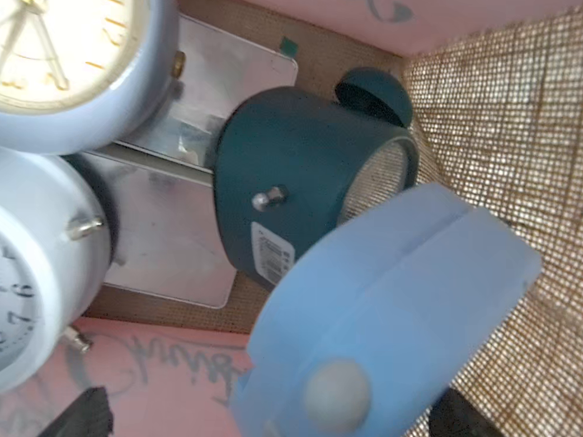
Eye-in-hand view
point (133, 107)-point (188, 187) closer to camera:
point (133, 107)
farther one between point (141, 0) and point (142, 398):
point (142, 398)
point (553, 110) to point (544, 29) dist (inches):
1.0
